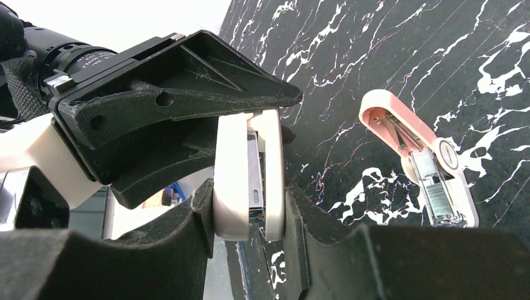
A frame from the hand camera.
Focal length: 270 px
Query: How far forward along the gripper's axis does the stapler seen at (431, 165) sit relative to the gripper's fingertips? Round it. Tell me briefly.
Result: About 3 centimeters.
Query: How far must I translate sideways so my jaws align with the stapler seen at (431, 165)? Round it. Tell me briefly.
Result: Maybe 12 centimeters right.
